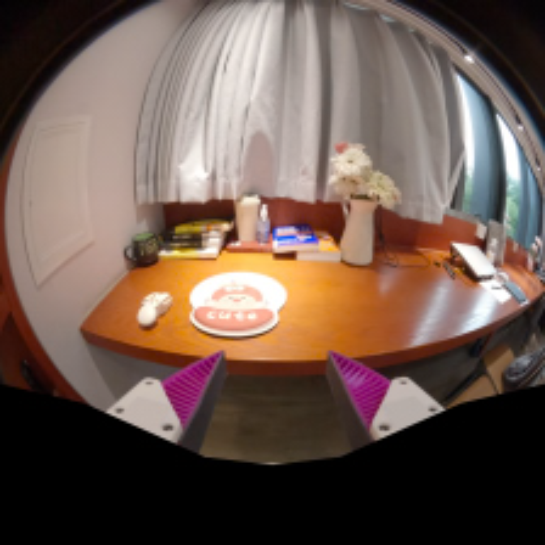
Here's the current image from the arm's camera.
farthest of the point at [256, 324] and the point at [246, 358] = point at [256, 324]
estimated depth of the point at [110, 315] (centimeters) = 39.8
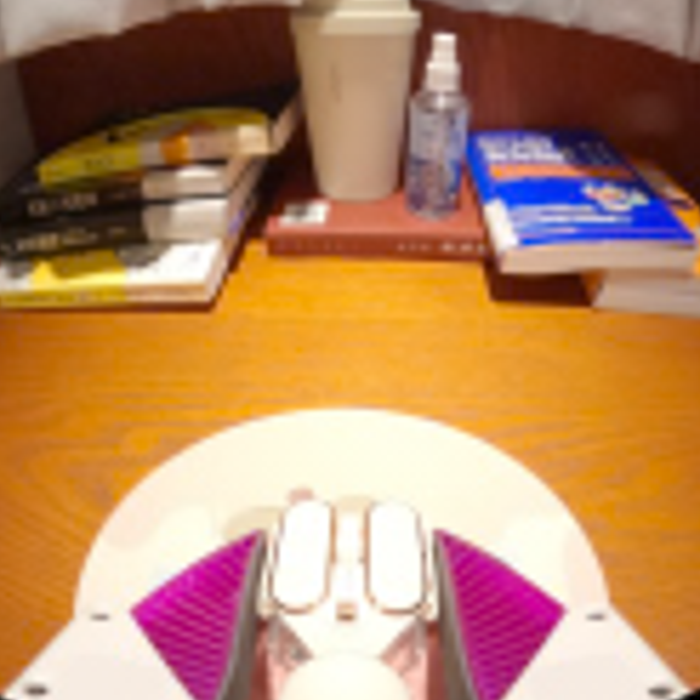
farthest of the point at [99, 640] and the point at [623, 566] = point at [623, 566]
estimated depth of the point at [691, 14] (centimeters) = 23.5
